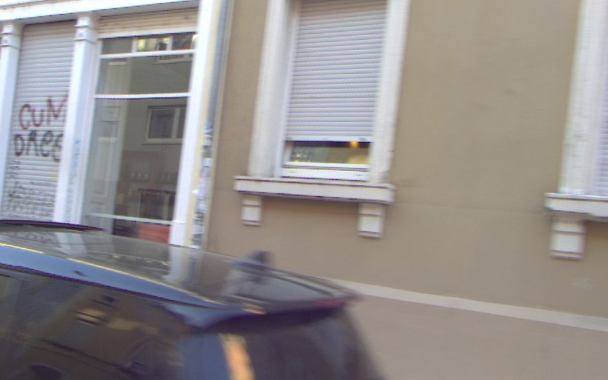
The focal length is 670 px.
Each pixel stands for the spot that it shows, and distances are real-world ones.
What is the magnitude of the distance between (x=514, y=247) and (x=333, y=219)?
1.44 meters

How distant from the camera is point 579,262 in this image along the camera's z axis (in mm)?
4846

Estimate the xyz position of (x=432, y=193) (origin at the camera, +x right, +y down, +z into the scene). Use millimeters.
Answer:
(983, 40, 5380)

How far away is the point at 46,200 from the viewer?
743cm

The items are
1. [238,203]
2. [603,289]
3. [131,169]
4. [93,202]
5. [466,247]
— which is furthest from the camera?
[131,169]

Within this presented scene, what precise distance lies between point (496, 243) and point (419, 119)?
1110mm

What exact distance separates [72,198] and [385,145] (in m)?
3.60

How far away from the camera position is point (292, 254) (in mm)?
5784

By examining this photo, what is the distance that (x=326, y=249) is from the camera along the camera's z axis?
5667 mm

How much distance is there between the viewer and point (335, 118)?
19.7 ft

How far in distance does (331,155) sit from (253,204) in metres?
1.48

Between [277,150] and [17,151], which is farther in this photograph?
[17,151]

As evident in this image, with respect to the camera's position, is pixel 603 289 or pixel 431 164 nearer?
pixel 603 289

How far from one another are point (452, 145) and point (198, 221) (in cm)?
231

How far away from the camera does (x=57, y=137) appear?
746cm

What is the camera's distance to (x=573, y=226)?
4863mm

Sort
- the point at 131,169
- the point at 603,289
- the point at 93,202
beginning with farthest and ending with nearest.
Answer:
the point at 131,169 > the point at 93,202 > the point at 603,289

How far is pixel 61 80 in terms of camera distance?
7.56m

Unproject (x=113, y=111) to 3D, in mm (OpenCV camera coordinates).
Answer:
(-2241, -884, 7713)

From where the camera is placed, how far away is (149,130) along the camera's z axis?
1287 cm

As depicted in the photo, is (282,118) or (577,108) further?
(282,118)

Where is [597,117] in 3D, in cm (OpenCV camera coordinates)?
(202, -46, 497)

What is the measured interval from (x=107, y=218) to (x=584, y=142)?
15.6 feet
